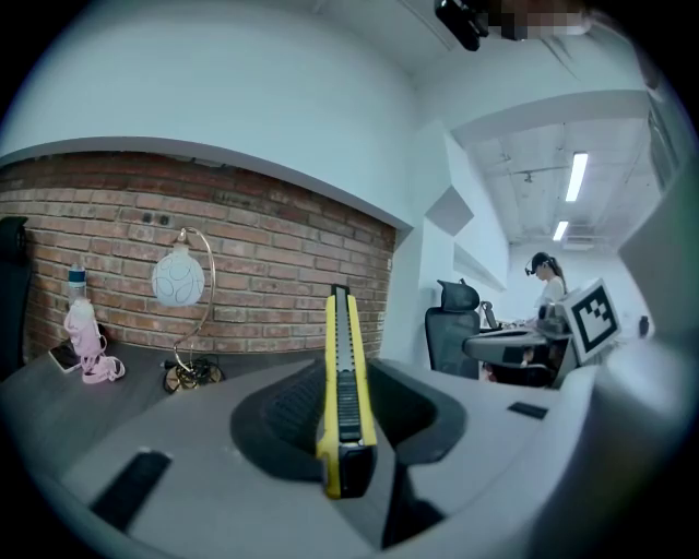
> How far is point (x=206, y=324) from where the picture was taken? Report lengths in centimetres. A rough figure will do.
about 46 cm
> Camera-to-point (x=457, y=226) range? Report lengths in centimetres. A rough figure will do.
about 94 cm
> Estimate the camera's range to the knife at (x=343, y=381). Report lengths in centimetres. A rough figure will do.
about 10 cm
> Depth-wise, point (x=394, y=332) or point (x=347, y=402): which comes first?
point (x=347, y=402)
> Tell me which of point (x=239, y=275) and point (x=363, y=190) is more distant from the lens.
point (x=363, y=190)
> What's the z-distance of point (x=244, y=142) from the camera? Report lengths in centimetres. A rough figure will do.
about 36 cm
> how far the knife at (x=343, y=381) from point (x=457, y=226)
Report lengths in centimetres. A rough figure will do.
about 118 cm
